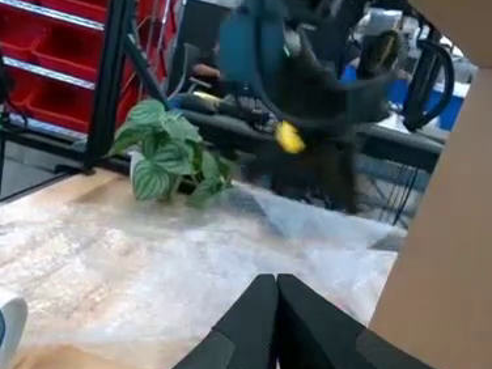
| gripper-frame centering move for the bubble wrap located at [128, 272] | Left by 0.14 meters, then down by 0.17 meters. |
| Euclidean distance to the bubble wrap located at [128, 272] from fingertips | 0.40 meters. |
